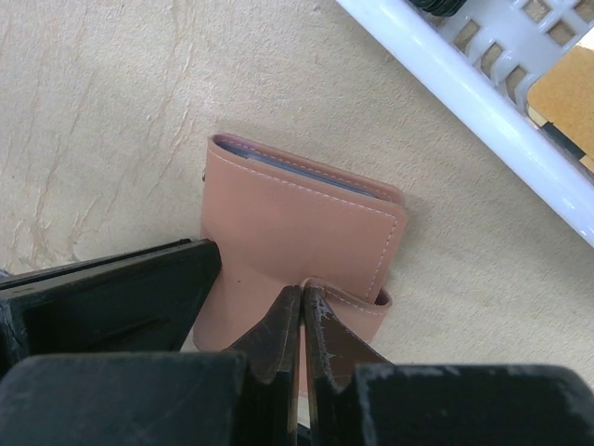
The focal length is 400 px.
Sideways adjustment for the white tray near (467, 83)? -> Right: 1.4 inches.
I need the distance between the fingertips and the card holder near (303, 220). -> 1.1 inches.
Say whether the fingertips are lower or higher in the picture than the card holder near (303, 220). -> Lower.
